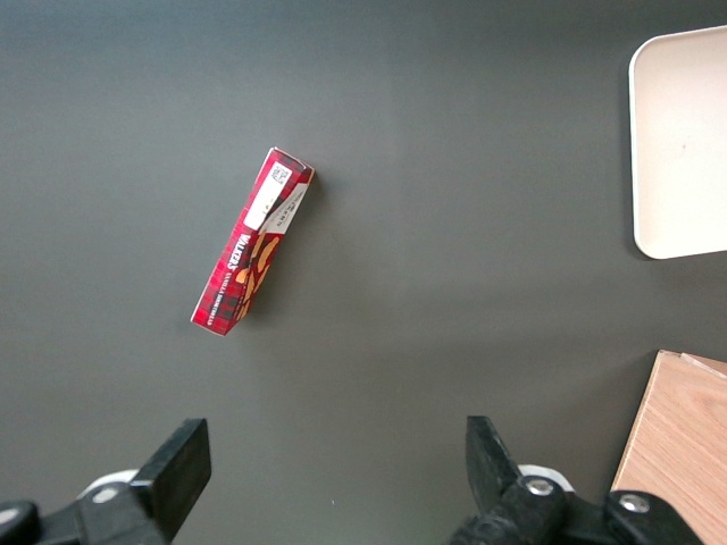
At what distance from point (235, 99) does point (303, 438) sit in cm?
45.5

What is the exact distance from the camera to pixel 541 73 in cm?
53.3

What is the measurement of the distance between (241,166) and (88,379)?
1.173 ft

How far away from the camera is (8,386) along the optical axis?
0.584 m

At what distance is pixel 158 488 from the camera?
0.346 feet

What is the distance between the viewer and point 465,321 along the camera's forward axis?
1.917 ft

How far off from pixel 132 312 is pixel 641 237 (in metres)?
0.670

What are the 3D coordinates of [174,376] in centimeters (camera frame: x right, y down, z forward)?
(-26.0, 13.3, 59.4)

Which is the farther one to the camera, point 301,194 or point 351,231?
point 351,231

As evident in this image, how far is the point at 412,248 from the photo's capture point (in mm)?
568

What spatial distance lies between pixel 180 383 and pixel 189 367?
2.7 centimetres

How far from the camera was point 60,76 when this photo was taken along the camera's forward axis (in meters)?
0.532

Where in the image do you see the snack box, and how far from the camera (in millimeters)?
(251, 237), 463 millimeters

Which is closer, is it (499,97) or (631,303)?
(499,97)

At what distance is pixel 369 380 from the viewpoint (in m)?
0.598

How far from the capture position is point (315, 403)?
1.979 feet

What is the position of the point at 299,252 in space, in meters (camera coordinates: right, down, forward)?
(-0.087, -0.033, 0.571)
